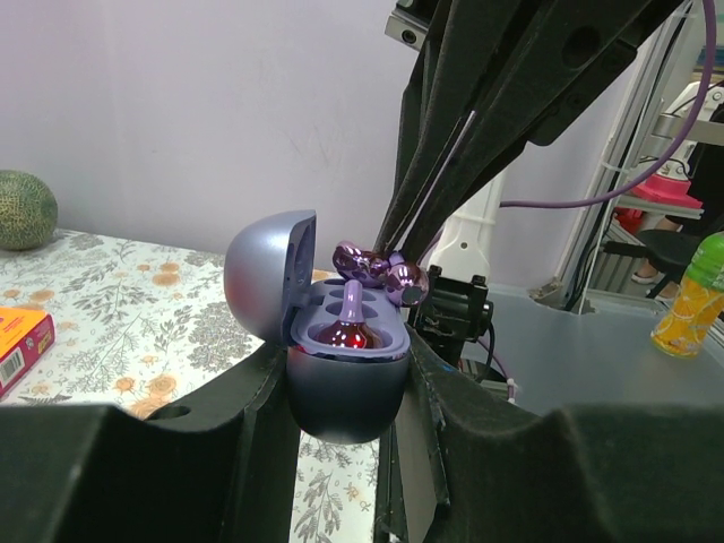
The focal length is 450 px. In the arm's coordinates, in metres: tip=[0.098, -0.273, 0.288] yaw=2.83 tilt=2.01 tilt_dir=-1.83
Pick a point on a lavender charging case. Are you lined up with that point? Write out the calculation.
Lavender charging case: pixel (345, 390)
Going straight down, the gripper lands: below the image
Offset right in the image: about -0.002 m
Offset up in the image: about -0.058 m (measured parallel to the ground, though from here the point appears above the landing spot)
Image right, in the arm's axes = (cos(yaw), sin(yaw)) = (cos(2.83), sin(2.83)) = (-0.952, 0.307)
Image up, in the arm's axes = (-sin(yaw), cos(yaw)) = (-0.307, -0.952)
Move = offset right * image right + offset up * image up = -0.002 * (-0.952, 0.307) + (-0.058) * (-0.307, -0.952) = (0.020, 0.055) m
Goal = tip + move = (0.098, -0.273) + (0.020, 0.055) = (0.118, -0.218) m
Distance to move = sqrt(0.020^2 + 0.055^2) = 0.059 m
Lined up (within 0.02 m)? 0.059 >= 0.02, so no
